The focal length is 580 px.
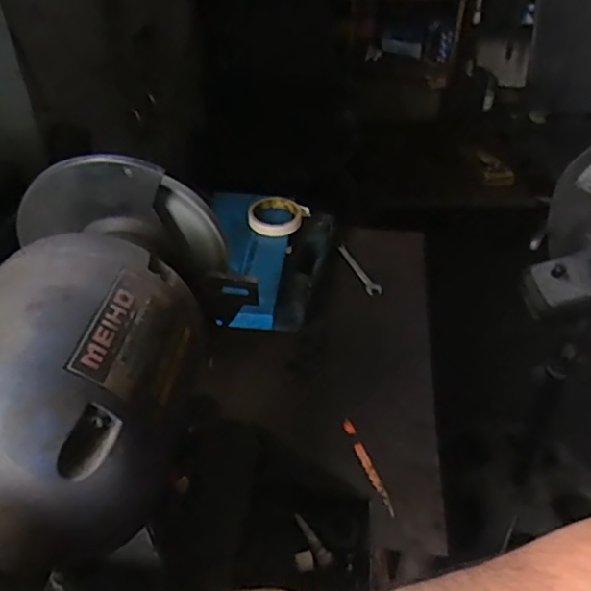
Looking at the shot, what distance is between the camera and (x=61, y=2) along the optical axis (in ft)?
3.850

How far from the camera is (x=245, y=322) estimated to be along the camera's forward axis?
85.6 cm

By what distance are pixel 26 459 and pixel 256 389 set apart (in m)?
0.575

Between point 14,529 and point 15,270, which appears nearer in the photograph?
point 14,529

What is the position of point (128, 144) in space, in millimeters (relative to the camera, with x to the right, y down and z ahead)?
(-452, -408, 1526)

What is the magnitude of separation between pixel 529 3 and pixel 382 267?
203.7 centimetres

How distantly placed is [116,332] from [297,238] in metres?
0.737

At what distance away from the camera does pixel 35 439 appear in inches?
9.87

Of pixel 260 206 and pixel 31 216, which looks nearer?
pixel 31 216

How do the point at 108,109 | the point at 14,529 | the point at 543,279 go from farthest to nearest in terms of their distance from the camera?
the point at 108,109 → the point at 543,279 → the point at 14,529

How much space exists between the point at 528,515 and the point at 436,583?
137.8cm

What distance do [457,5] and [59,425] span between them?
2.721 metres

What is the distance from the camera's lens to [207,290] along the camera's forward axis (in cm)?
44.3

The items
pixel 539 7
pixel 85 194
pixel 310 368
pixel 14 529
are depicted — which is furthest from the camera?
pixel 539 7

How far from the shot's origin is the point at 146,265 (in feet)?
1.104

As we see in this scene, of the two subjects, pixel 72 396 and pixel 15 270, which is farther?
pixel 15 270

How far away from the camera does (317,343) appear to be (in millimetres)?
920

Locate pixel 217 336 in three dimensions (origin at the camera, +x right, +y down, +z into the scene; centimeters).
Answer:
(-11.6, 6.1, 85.8)

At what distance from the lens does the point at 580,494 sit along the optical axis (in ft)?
5.481

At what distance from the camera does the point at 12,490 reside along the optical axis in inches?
9.91

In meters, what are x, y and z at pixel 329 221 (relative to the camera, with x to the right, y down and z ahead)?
(0.062, -0.139, 1.076)

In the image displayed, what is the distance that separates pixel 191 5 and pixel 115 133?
39.79 inches

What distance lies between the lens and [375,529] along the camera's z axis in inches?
27.83
